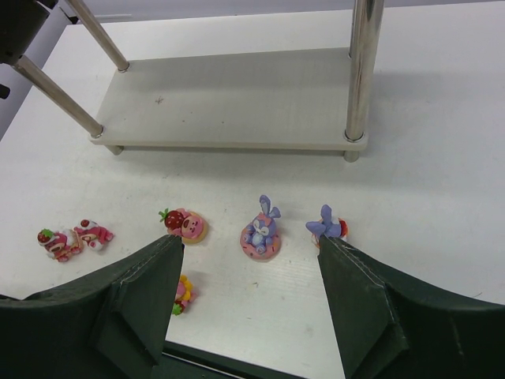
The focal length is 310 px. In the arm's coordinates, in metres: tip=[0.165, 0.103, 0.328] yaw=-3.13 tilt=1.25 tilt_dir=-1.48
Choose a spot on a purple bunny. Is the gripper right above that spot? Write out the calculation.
Purple bunny: at (262, 229)
Where the gripper would land: (296, 284)
Gap right in the image ≈ -0.043 m
Gap up in the image ≈ 0.075 m
Image right, in the arm's axes = (cos(yaw), sin(yaw)) = (cos(-3.13), sin(-3.13)) = (-1.000, -0.012)
Image up, in the arm's axes = (-sin(yaw), cos(yaw)) = (0.012, -1.000)
Move = gap right × image right + gap up × image up = -0.043 × (-1.000, -0.012) + 0.075 × (0.012, -1.000) = (0.044, -0.074) m
Goal = tip + move = (0.165, 0.103) + (0.044, -0.074) = (0.209, 0.029) m
Length of the move = √(0.044² + (-0.074)²) = 0.086 m
Lined up (within 0.02 m)? 0.086 ≥ 0.02, so no
